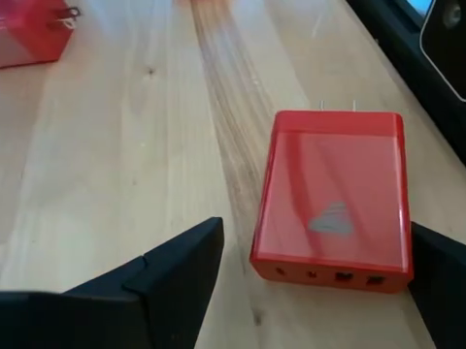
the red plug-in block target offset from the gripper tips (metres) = 0.006 right, then 0.017 up, then 0.010 back
